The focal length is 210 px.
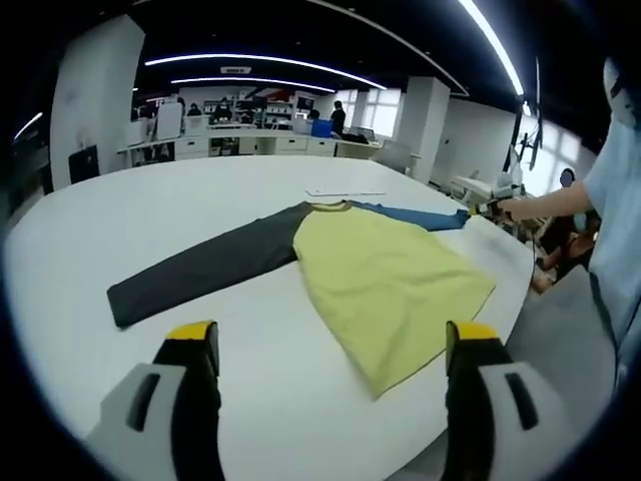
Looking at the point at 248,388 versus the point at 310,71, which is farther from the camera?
the point at 310,71

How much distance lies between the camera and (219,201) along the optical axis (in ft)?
1.547

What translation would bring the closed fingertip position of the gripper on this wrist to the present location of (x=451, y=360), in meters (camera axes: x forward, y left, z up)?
(-0.050, -0.059, -0.008)

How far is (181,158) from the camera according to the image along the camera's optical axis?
1.672 meters

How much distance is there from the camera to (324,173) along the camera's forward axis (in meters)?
0.837

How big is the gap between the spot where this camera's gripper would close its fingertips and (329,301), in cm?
14.4

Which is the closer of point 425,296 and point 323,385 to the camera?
point 323,385

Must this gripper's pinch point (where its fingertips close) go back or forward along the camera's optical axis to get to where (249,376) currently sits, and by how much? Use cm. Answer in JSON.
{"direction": "forward", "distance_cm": 3.6}

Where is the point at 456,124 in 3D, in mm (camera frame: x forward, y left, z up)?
(4039, -3142, 2753)

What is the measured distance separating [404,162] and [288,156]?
2318mm

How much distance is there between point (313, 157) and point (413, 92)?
167.24 inches

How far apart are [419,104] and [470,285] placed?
15.504ft

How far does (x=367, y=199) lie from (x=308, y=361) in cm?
53.3

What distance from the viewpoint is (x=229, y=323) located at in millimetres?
208

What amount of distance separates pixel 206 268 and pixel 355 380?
251 millimetres

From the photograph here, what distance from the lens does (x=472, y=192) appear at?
210.1cm

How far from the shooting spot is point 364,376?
0.181 meters

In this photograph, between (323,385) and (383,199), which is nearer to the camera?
(323,385)

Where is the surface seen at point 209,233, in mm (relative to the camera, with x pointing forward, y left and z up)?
(349, 224, 3)

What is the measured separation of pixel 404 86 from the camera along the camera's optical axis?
14.968ft

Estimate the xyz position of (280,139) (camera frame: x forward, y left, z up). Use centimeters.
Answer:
(222.3, 56.7, 110.4)

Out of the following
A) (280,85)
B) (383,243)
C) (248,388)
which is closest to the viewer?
(248,388)

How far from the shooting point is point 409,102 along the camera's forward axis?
12.630ft

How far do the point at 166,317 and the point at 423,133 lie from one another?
4719 mm

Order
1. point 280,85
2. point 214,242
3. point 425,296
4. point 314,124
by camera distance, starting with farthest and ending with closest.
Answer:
1. point 280,85
2. point 314,124
3. point 214,242
4. point 425,296

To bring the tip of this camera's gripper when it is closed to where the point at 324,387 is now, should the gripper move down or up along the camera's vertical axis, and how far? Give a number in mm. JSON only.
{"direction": "down", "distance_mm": 96}

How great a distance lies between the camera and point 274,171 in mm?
761
